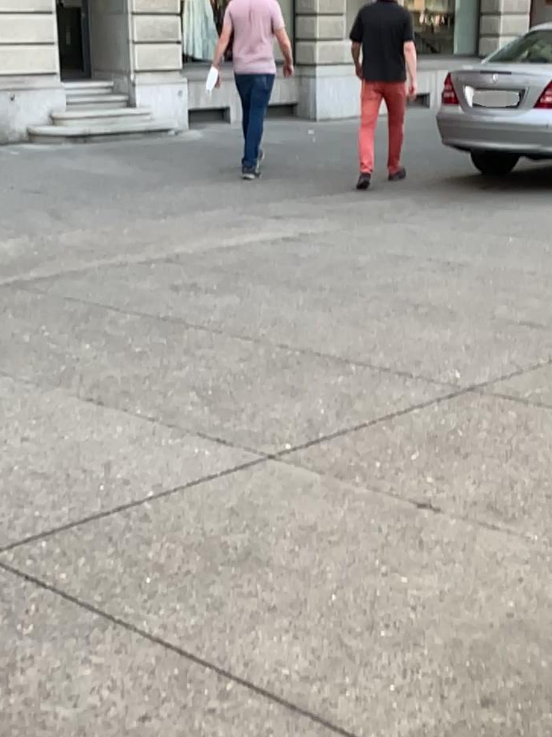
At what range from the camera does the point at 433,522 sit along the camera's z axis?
3.71 meters

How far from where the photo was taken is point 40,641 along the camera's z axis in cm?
301

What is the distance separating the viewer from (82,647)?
2.98 meters

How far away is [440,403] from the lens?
4.85 meters

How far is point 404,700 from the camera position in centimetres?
272

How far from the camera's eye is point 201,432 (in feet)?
14.9

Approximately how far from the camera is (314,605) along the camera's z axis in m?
3.19

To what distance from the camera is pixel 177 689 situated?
9.14 ft
